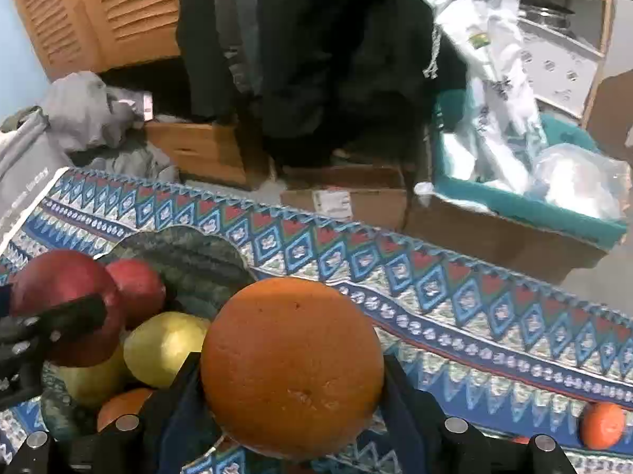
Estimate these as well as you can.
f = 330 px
Sweeping the red apple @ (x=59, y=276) closer to the large orange @ (x=291, y=365): fingers go on which side of the red apple, left or right, in the camera view?
left

With only leftward moves allowed in the camera's view, which of the large orange @ (x=291, y=365) or the red apple should be moved to close the gap between them?
the large orange

Towing the red apple and the large orange @ (x=291, y=365) away from the lens together, is the large orange @ (x=291, y=365) the trailing one?
yes

Which of the red apple or the large orange @ (x=291, y=365) has the larger y coordinate if y increases downward in the image?
the large orange

If the red apple were put where the large orange @ (x=291, y=365) is and the large orange @ (x=291, y=365) where the red apple is, would the large orange @ (x=291, y=365) be moving away from the camera?
yes

With y growing downward, would a filter keeping objects whose y is smaller than the y of the large orange @ (x=291, y=365) keep the red apple?
yes

